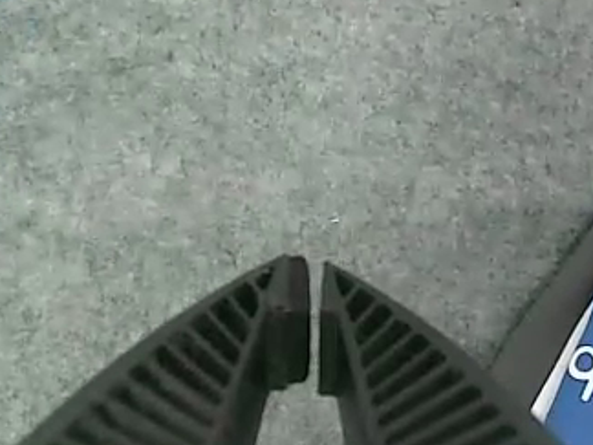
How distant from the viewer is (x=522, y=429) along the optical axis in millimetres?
94

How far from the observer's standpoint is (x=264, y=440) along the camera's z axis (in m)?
0.320

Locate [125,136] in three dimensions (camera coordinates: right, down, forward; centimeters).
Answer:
(-6.3, -3.2, 31.1)

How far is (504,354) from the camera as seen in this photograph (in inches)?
12.89

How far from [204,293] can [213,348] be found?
7.88 inches

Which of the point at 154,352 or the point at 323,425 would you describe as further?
the point at 323,425

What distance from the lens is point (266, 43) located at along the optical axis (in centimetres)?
32.1

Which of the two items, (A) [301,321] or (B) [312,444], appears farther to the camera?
(B) [312,444]

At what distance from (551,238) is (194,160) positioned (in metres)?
0.150

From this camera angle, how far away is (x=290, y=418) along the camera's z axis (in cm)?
32.1

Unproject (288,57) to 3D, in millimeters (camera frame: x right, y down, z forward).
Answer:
(-3, -65, 322)

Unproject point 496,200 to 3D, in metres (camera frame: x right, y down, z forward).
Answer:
(0.082, -0.009, 0.334)

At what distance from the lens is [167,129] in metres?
0.314

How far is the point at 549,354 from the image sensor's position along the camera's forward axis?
12.71 inches

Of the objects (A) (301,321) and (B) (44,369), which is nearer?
(A) (301,321)

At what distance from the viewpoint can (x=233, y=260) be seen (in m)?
0.318

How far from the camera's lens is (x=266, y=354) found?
124mm

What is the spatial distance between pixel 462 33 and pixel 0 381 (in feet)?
0.717

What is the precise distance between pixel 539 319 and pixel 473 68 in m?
0.106

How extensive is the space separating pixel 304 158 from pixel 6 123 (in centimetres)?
10.9

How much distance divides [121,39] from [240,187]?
7.1cm
